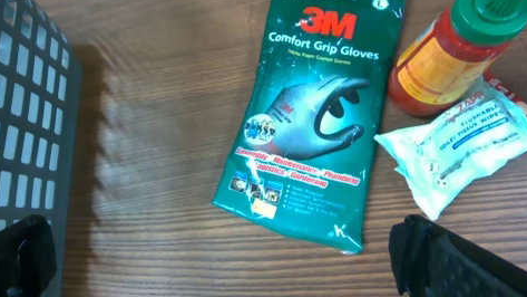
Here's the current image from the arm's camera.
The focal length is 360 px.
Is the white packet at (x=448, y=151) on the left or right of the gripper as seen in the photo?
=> right
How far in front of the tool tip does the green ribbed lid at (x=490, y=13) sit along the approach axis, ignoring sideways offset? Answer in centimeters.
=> 14.4 cm
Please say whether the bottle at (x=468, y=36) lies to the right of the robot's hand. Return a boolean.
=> true
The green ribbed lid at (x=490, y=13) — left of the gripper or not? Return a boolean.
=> false
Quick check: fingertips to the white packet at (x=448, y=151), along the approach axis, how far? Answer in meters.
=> 0.187 m
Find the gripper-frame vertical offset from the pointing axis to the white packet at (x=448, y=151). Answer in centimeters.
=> down: 9.6 cm
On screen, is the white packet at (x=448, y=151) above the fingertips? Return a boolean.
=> true
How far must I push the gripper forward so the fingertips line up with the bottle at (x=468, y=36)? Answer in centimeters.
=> 15.1 cm
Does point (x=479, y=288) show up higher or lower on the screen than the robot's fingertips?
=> lower
